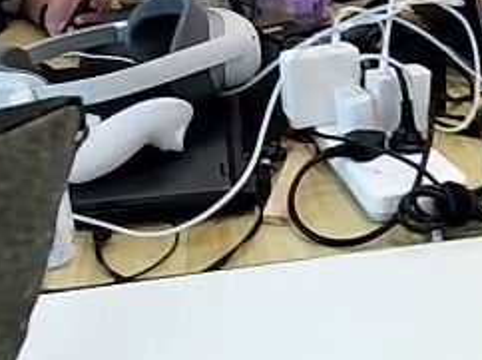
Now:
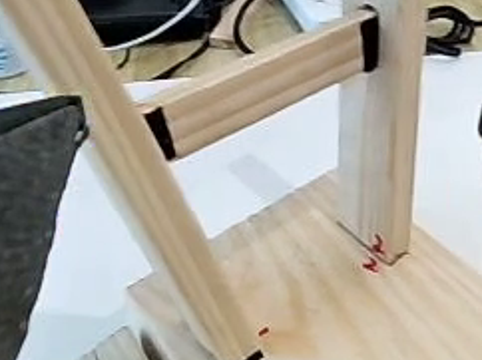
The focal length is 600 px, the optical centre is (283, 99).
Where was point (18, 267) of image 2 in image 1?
on the gripper
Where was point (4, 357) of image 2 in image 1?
on the gripper
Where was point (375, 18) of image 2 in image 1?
moved
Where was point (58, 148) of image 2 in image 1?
on the gripper
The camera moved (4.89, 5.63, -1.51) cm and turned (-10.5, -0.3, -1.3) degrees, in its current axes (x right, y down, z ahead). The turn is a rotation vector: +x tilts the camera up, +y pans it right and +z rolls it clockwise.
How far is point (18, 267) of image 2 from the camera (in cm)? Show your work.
Same point in image 1: it moves with the camera, so can't triangulate
Estimated depth ~ 7.8 cm
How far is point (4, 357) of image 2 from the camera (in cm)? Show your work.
Same point in image 1: it moves with the camera, so can't triangulate
Estimated depth ~ 7.5 cm
